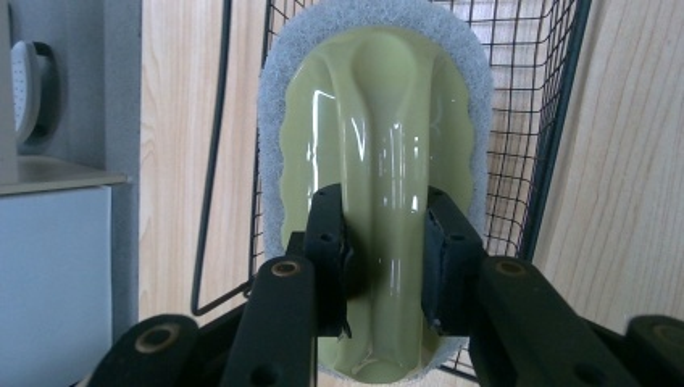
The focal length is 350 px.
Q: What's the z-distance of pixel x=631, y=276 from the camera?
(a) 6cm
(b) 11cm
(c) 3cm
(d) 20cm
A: d
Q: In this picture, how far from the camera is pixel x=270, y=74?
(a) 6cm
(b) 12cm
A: b
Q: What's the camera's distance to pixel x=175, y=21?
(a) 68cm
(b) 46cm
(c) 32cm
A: c
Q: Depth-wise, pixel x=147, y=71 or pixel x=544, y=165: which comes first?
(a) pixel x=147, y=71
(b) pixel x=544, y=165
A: b
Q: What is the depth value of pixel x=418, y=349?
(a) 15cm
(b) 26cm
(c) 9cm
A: c
